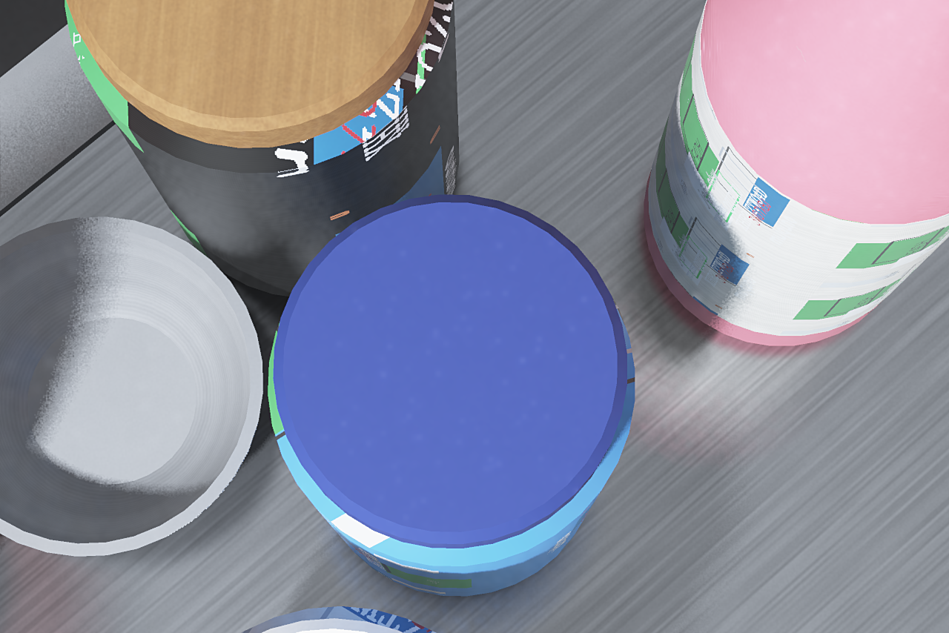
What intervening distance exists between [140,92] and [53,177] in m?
0.156

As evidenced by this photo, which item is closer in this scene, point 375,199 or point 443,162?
point 375,199

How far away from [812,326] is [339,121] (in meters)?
0.154

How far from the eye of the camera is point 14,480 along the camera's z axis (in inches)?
19.03

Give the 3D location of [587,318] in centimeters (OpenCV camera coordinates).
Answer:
(2.1, 0.0, 36.0)

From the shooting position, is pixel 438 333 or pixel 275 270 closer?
pixel 438 333

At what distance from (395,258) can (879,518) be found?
18.5cm

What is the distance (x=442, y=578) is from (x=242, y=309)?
0.314 ft

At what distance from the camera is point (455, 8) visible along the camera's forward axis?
0.518m

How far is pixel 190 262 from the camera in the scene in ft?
1.564

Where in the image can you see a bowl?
(118, 385)

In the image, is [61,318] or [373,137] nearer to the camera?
[373,137]

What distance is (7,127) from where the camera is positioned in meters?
1.212

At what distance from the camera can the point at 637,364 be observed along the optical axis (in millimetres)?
500

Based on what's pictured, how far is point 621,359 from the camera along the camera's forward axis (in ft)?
1.179

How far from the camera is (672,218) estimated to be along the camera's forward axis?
0.458 meters

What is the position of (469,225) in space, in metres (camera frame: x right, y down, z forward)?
(-0.001, -0.017, 0.363)

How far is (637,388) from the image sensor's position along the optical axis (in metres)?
0.499
